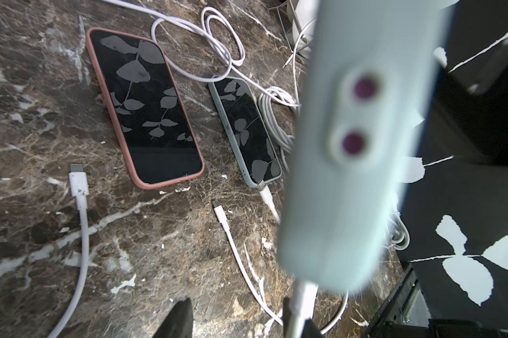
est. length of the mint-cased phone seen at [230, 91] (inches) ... 5.8
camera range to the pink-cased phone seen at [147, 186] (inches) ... 7.4
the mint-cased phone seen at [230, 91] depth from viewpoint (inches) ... 11.7
